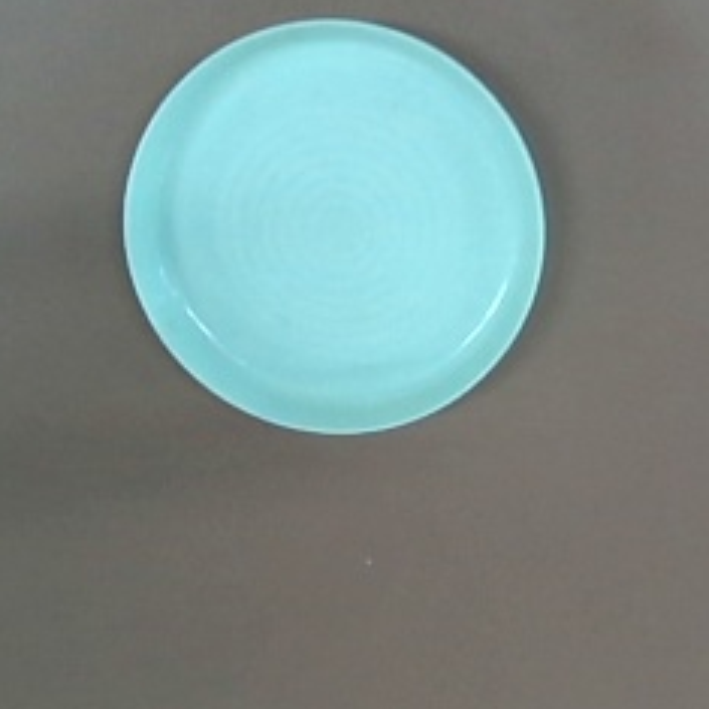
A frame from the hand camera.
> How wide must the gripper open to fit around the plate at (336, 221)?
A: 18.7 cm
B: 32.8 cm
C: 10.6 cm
A: 18.7 cm
